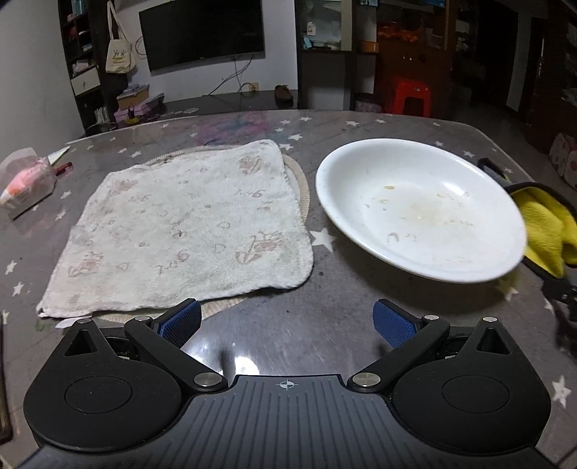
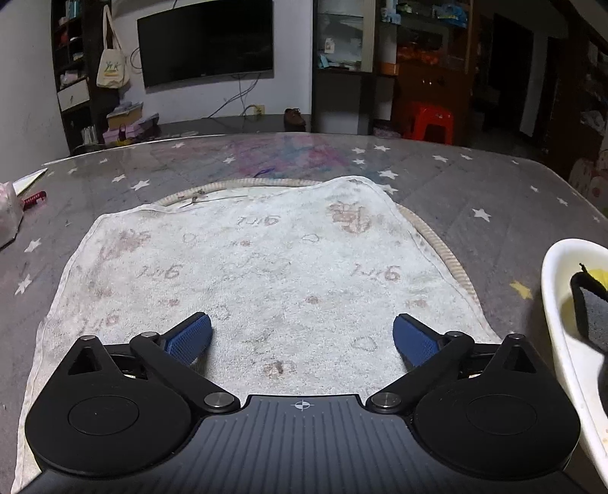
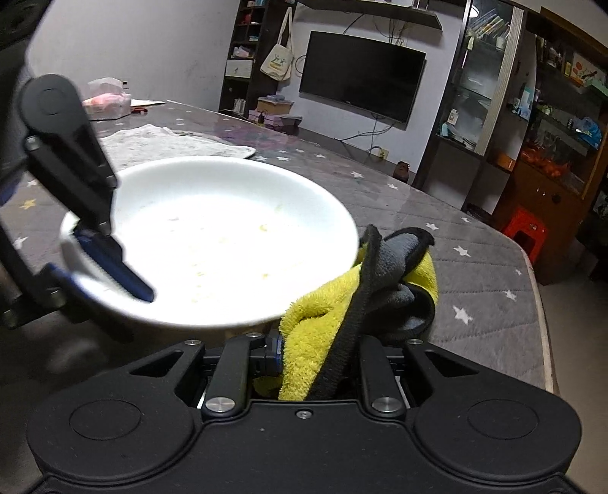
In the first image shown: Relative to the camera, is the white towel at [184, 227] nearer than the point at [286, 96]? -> yes
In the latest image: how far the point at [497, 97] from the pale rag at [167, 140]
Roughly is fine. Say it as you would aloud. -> one hundred seventy-seven centimetres
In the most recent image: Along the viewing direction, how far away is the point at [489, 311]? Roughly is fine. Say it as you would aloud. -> twenty-three centimetres
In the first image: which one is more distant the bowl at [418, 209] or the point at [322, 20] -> the point at [322, 20]
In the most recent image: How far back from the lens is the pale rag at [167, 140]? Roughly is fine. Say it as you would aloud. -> forty-four centimetres
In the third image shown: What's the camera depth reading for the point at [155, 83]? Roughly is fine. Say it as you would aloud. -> one hundred eighty-eight centimetres
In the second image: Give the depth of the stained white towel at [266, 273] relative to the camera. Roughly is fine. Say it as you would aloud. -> eighteen centimetres
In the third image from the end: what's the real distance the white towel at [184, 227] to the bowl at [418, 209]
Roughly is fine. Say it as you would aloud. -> twenty-eight centimetres
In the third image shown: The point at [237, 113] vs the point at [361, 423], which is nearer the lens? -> the point at [361, 423]
